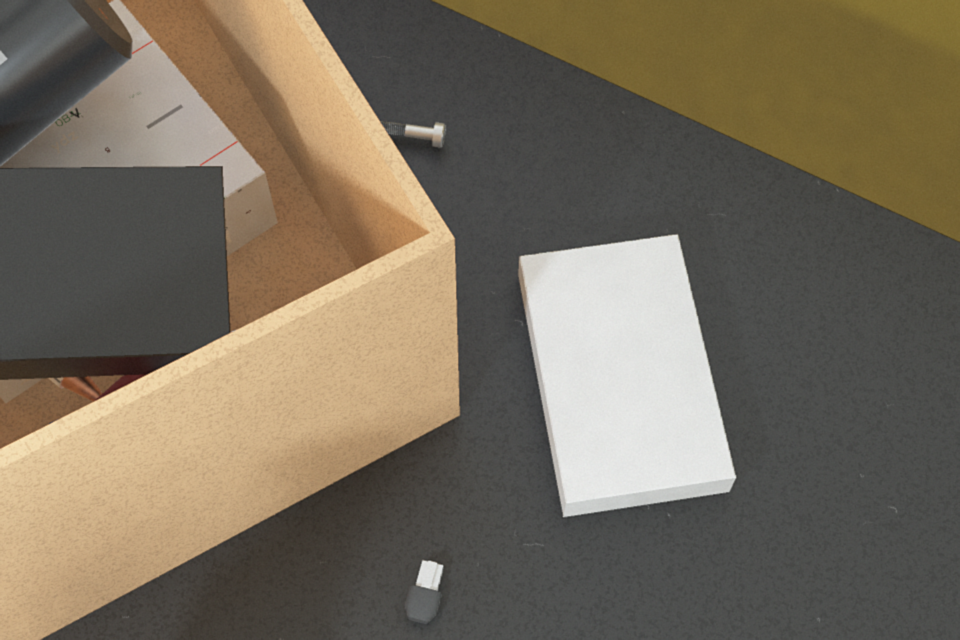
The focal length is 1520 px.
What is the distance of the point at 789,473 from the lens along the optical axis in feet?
2.848

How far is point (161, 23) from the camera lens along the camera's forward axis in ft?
3.259

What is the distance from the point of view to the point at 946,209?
133.1cm

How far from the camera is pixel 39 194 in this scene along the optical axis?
2.532ft

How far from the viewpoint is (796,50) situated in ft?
4.113

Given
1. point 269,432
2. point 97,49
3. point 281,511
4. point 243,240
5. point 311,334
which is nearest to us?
point 311,334

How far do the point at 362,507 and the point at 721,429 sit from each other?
207 mm

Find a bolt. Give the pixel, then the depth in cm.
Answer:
(418, 132), 95.0 cm

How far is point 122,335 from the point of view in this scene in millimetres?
759

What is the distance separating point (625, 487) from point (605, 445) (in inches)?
1.04

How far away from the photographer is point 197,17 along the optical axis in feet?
3.266

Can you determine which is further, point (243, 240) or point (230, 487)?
point (243, 240)

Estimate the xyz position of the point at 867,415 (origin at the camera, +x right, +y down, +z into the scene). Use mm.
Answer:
(225, 55, 883)

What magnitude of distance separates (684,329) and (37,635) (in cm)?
39.7

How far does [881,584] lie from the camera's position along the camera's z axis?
0.841 meters

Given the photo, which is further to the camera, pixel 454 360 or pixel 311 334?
pixel 454 360

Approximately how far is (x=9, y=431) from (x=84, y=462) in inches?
8.73

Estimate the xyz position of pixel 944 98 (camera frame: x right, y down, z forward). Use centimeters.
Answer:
(37.0, -17.6, 121.0)
